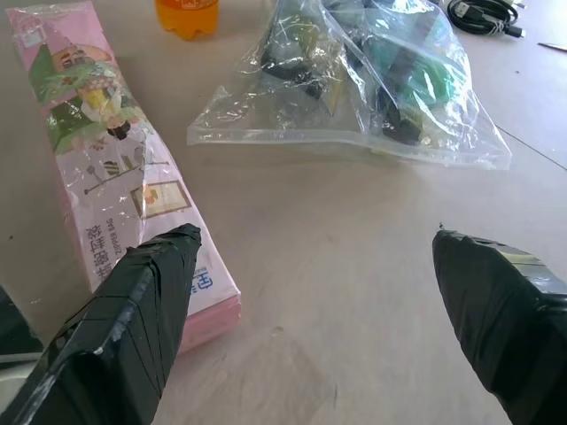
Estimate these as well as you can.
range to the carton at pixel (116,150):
0.193m.
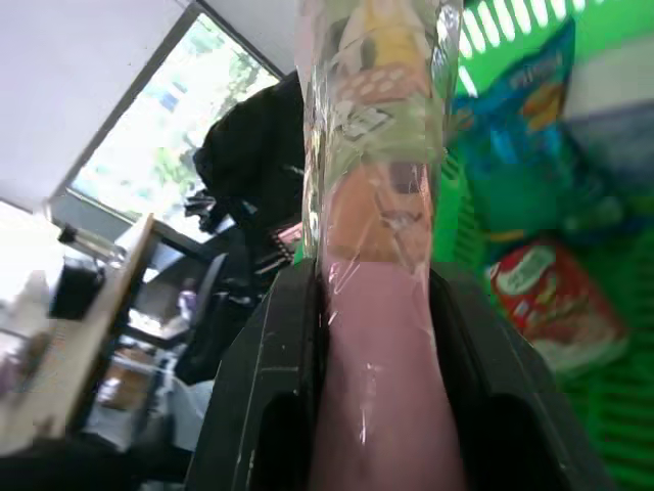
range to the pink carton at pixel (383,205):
0.077m.
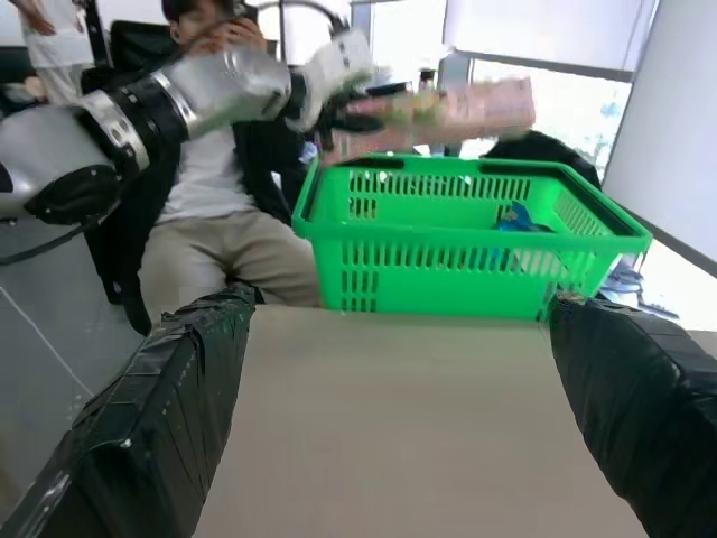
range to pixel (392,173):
0.730m.
